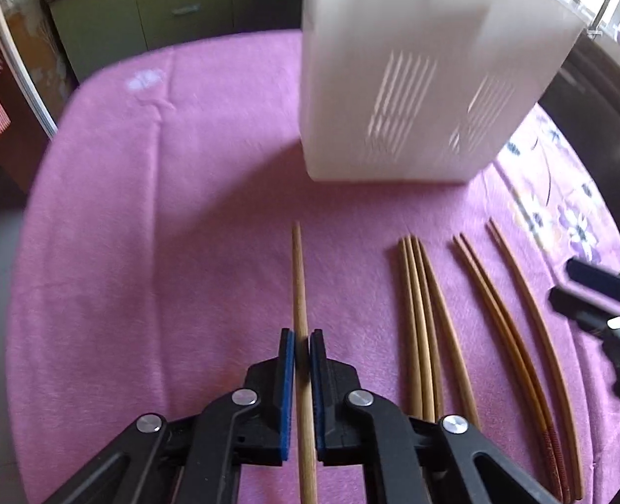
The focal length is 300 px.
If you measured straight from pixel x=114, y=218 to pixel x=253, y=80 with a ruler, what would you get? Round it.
17 cm

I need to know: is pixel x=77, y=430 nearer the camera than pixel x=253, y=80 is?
yes

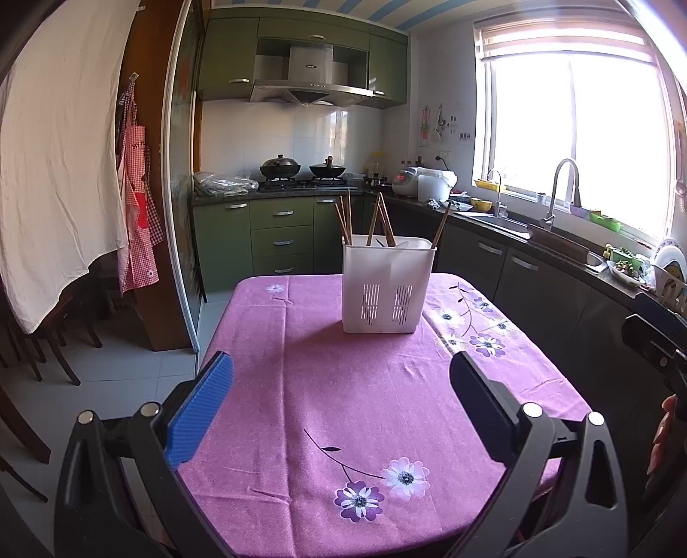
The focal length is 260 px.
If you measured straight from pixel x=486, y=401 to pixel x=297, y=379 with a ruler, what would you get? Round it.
31 cm

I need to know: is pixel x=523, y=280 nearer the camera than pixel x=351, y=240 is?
no

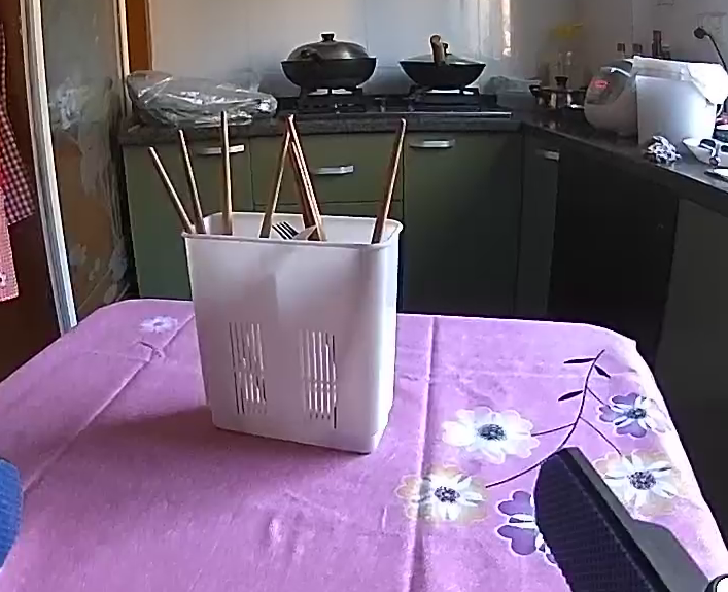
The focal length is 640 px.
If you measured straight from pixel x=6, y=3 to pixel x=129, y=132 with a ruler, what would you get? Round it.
68 cm

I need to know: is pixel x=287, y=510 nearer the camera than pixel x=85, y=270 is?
yes

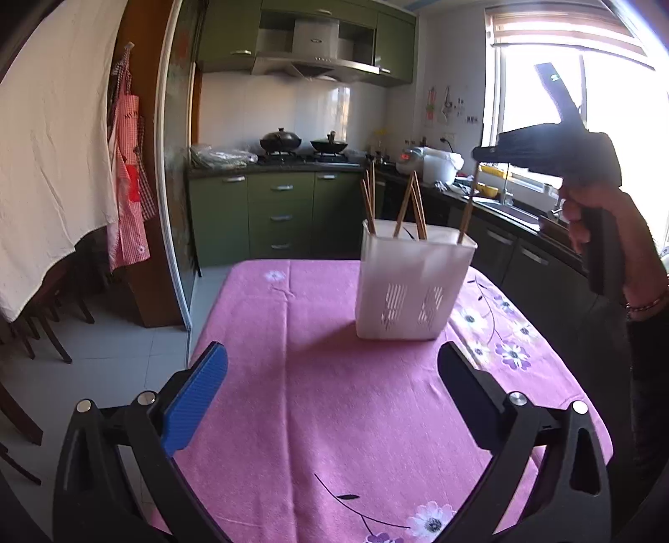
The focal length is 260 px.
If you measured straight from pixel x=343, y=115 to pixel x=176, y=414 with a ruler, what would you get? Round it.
252 cm

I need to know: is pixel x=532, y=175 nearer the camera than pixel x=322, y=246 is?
yes

